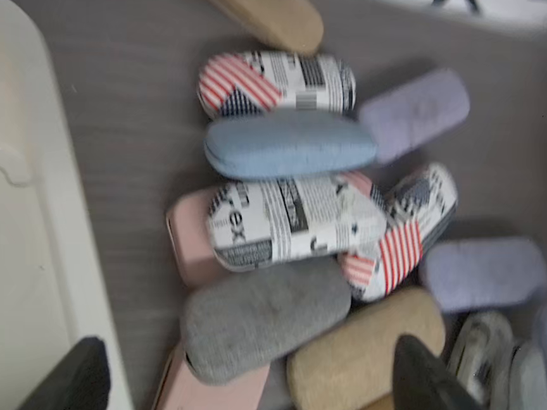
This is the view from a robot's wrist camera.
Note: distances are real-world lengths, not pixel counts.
Measure pixel [295, 35] to pixel [480, 203], straight line. Reply in plain English.
It's about 29.1 centimetres.
Which one is closer to the lens, pixel [175, 68] or pixel [14, 243], in this image? Reply in plain English.
Pixel [14, 243], by the look of it.
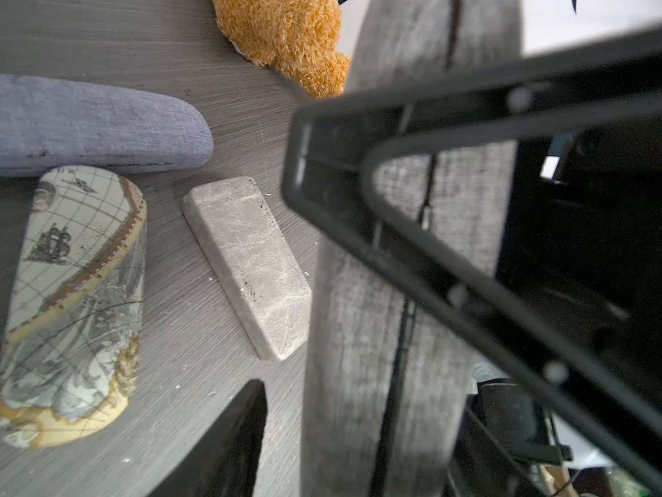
Measure pixel [135, 309] to pixel [229, 44], straight line. Reply in plain English.
It's about 34.1 centimetres.
Which one is closer to the lens, pixel [86, 198] or pixel [216, 161], in this image? Reply in plain English.
Pixel [86, 198], by the look of it.
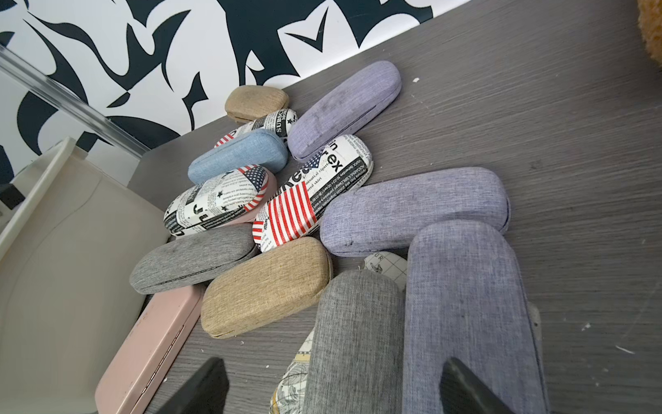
Measure pixel [629, 201] to pixel [177, 27], straight line. Reply in plain English.
It's about 63.1 centimetres.
Which one is closer to the lens, pixel [140, 118] or pixel [247, 179], in this image? Reply in plain English.
Pixel [247, 179], by the look of it.
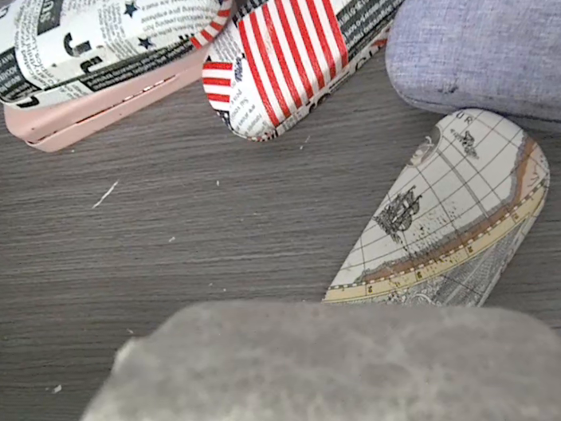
Measure pixel [31, 415] to pixel [528, 249], straight line. Reply in plain English.
It's about 31.3 centimetres.
Which one is closer to the lens, pixel [405, 134] or pixel [528, 249], in this image? Reply in plain English.
Pixel [528, 249], by the look of it.
